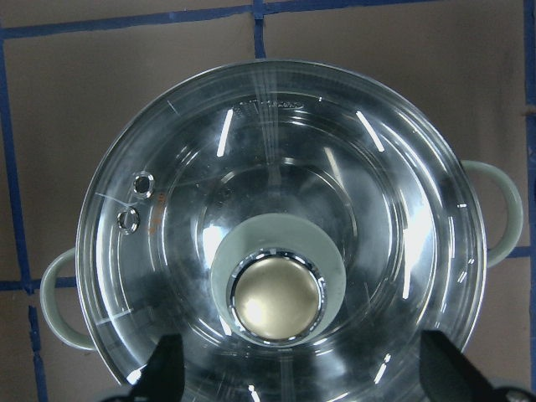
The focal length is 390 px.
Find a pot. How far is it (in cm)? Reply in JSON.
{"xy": [281, 217], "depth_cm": 19.2}
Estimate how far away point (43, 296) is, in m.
0.25
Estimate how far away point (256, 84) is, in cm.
23.0
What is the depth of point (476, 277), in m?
0.23
